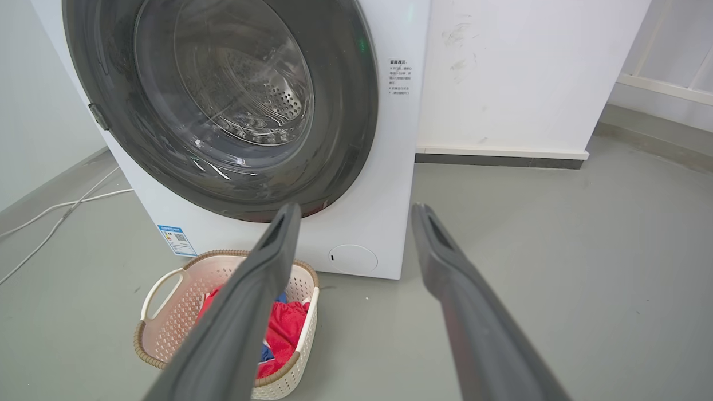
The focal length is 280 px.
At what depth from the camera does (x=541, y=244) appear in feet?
2.640

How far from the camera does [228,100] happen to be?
500 mm

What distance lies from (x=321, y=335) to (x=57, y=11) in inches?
29.26

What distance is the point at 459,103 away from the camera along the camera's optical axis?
3.259 ft

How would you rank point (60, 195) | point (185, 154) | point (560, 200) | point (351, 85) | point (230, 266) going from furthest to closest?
point (60, 195), point (560, 200), point (230, 266), point (185, 154), point (351, 85)

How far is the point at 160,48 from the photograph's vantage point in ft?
1.421

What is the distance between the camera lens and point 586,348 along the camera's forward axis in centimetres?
58.0

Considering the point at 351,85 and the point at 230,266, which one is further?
the point at 230,266

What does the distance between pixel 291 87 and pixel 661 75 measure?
1561 mm

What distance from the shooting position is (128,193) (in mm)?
1061

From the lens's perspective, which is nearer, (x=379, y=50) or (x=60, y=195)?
(x=379, y=50)

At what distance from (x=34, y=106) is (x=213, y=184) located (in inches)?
40.26

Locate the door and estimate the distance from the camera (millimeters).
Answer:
(221, 95), 495 millimeters

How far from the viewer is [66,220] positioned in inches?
37.70

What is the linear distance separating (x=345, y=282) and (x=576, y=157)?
990mm

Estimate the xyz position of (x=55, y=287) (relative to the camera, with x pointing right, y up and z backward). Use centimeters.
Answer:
(-83.9, -24.5, -73.3)

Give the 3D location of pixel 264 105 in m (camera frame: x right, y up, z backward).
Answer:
(-0.166, 0.173, -0.500)

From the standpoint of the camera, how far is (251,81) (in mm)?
472
